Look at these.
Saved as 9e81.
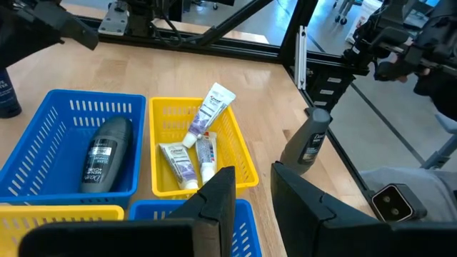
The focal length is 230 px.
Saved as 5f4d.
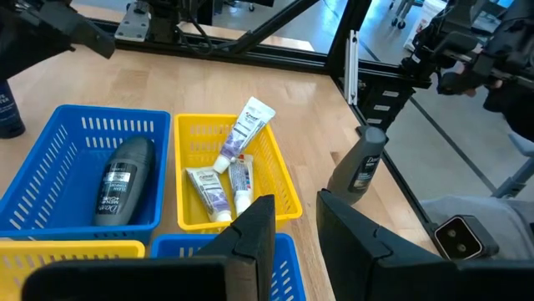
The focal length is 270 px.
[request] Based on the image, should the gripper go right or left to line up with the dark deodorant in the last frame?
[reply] Left
